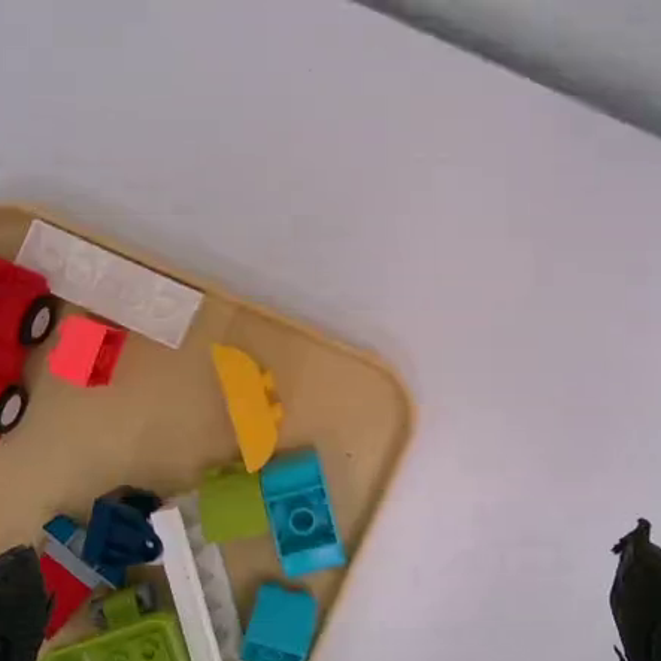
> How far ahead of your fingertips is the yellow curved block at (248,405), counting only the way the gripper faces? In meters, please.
Approximately 0.177 m.
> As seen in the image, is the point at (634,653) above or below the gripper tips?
The point at (634,653) appears below the gripper tips in the image.
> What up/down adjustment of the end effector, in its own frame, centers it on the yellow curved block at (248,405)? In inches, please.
It's 2.8 in down.
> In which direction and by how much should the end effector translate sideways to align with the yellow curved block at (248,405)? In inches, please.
Best guess: 1.5 in to the left.
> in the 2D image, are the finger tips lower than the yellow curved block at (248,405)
Yes.
